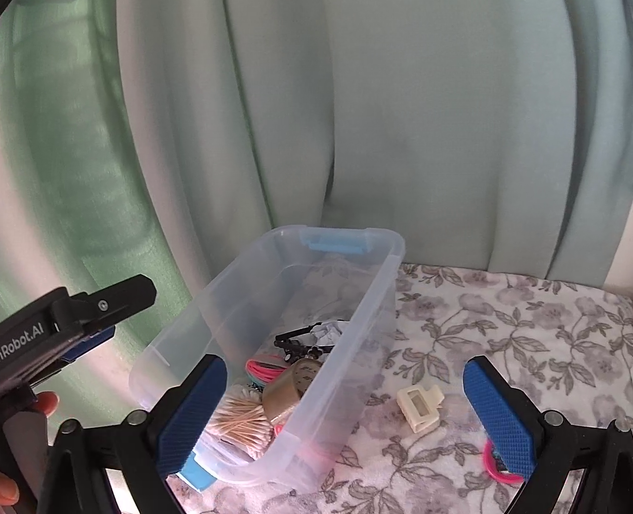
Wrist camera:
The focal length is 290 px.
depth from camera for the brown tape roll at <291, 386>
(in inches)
Somewhere near 10.6 inches.
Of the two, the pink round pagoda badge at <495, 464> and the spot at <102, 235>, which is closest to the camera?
That would be the pink round pagoda badge at <495, 464>.
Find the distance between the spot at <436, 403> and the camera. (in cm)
27.5 centimeters from the camera.
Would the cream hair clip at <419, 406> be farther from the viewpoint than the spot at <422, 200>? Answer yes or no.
No.
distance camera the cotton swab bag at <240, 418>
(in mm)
It's roughly 274 millimeters from the lens.
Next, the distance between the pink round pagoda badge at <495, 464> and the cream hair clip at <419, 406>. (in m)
Around 0.119 meters, point to point.
